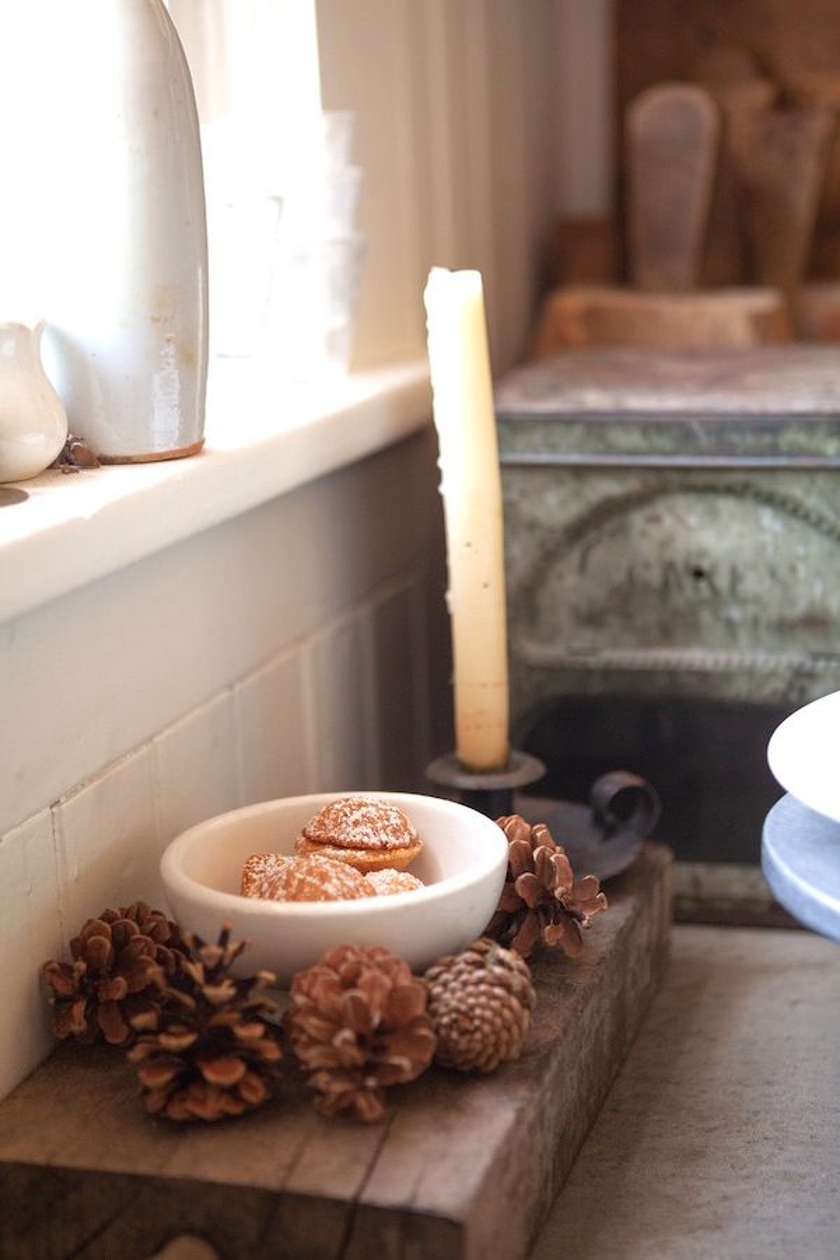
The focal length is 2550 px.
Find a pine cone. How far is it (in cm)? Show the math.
Location: (207, 1039)
Opposite edges: (192, 1119), (228, 927)
Size in the image = sqrt((228 - 192)^2 + (1119 - 927)^2) = 195 px
Actual size ≈ 6.5 cm
Depth = focal length * actual size / size in the image = 2550 * 6.5 / 195 = 85.0 cm
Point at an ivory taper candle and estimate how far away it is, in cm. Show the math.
Location: (472, 515)
Opposite edges: (455, 272), (489, 767)
Size in the image = sqrt((489 - 455)^2 + (767 - 272)^2) = 496 px
Actual size ≈ 19.6 cm
Depth = focal length * actual size / size in the image = 2550 * 19.6 / 496 = 100.8 cm
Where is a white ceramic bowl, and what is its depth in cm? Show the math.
Location: (329, 924)
Opposite edges: (167, 888), (503, 882)
Size in the image = sqrt((503 - 167)^2 + (888 - 882)^2) = 336 px
Actual size ≈ 11.6 cm
Depth = focal length * actual size / size in the image = 2550 * 11.6 / 336 = 88.0 cm
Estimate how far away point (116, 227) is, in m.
0.920
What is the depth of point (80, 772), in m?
0.919
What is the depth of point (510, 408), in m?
1.144
